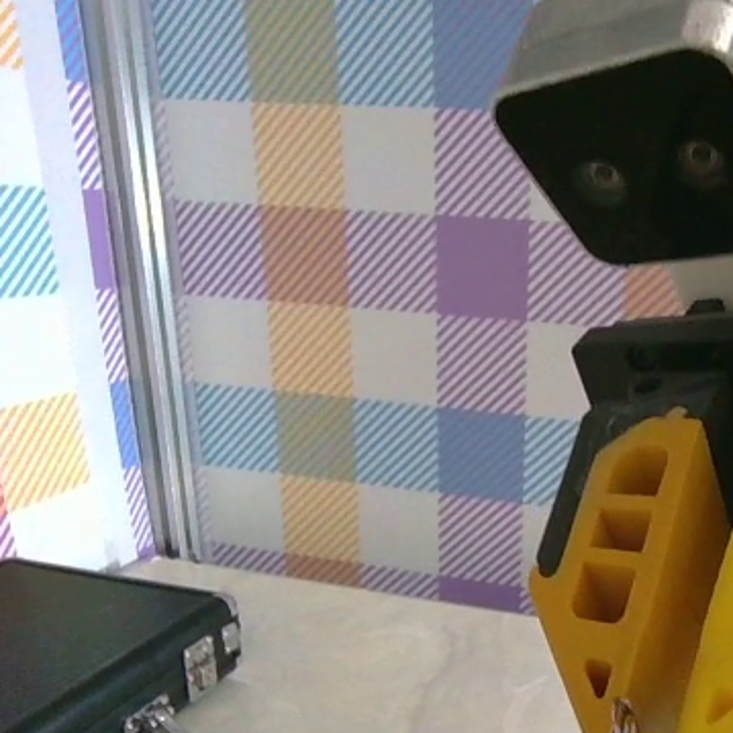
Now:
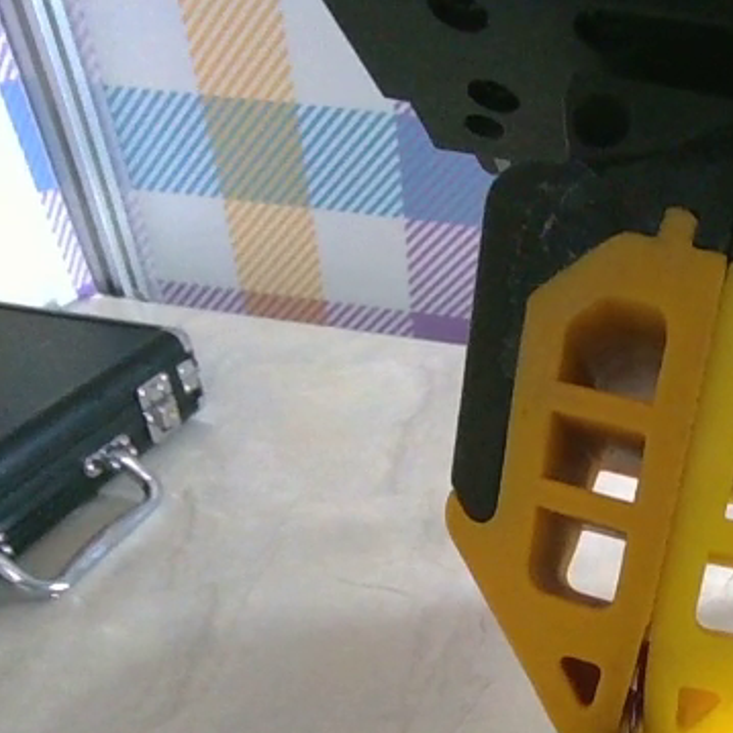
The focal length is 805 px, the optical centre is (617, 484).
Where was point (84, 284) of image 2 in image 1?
[146, 546]
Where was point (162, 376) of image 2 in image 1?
[207, 639]
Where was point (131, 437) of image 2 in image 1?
[170, 696]
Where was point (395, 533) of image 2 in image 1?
out of view
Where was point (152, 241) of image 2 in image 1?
[211, 509]
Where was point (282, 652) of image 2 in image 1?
out of view
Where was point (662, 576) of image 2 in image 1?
moved
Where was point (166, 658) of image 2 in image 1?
out of view
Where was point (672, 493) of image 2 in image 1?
moved
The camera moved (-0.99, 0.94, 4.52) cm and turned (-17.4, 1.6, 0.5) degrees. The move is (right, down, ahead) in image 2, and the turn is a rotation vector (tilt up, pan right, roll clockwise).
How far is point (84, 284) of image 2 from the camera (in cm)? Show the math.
In image 1: (146, 546)
Lens distortion: small
Corrected for the turn = (146, 546) rotated by (17.4, -1.6, -0.5) degrees = (104, 302)
Shift in x = 104 - 84 = 20 px
Pixels from centre = 104 - 617 = -513 px
Depth = (focal length × move right - pixels from centre × move ahead) / shift = (805 × (-0.99) - (-513) × 4.52) / 20 = (-796.95 - (-2318.76)) / 20 = 1521.81 / 20 = 76.1 cm
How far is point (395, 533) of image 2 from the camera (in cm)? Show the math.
In image 1: out of view, so can't triangulate
Depth by eye ≈ 47.5 cm
